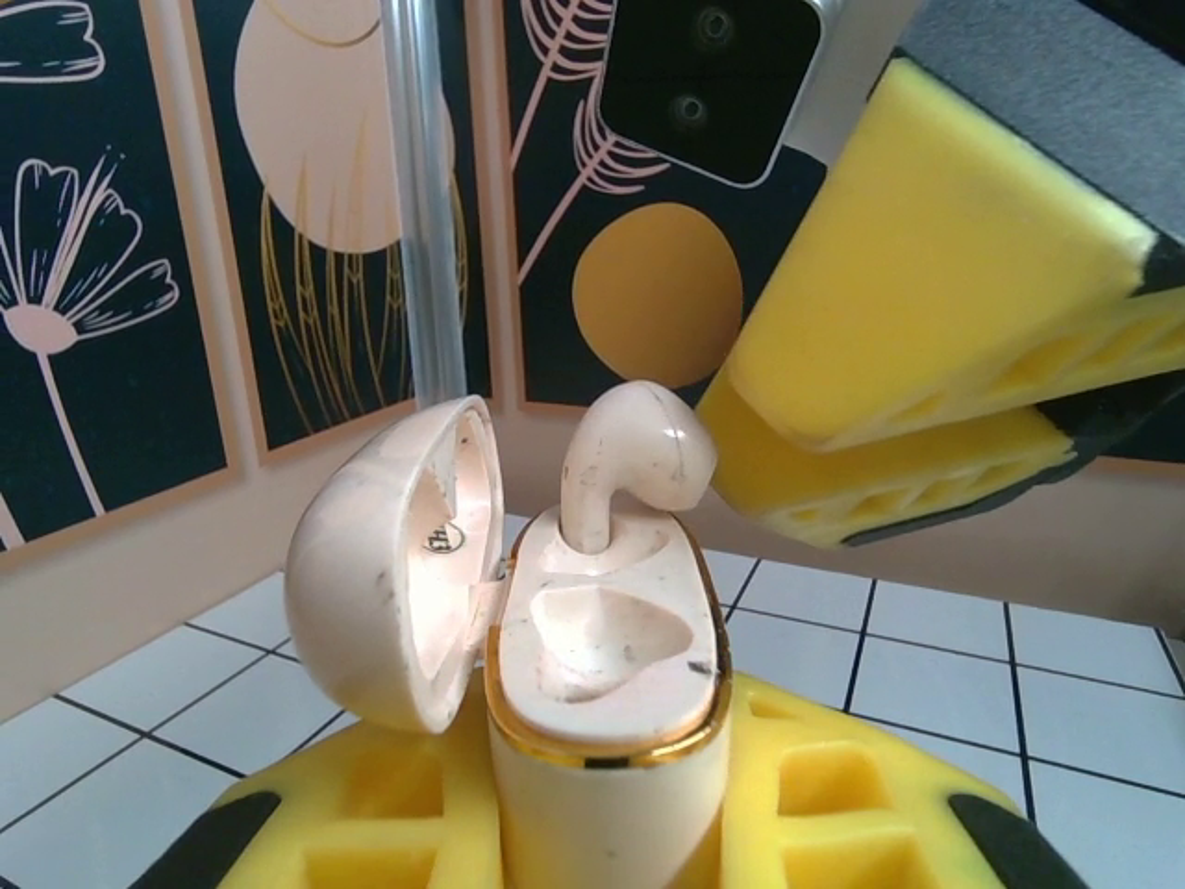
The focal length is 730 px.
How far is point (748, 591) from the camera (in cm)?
61.8
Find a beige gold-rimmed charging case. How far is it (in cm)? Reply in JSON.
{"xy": [598, 628], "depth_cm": 7.3}
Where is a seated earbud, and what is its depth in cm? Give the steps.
Location: (639, 443)
Opposite edges: (562, 492), (700, 424)
Size in pixels = √((700 - 562)² + (492 - 424)²) = 154 px
Actual size ≈ 1.9 cm
Depth = focal length · actual size / size in pixels = 730 · 1.9 / 154 = 9.0 cm
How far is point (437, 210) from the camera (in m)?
0.774
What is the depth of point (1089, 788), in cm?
40.1
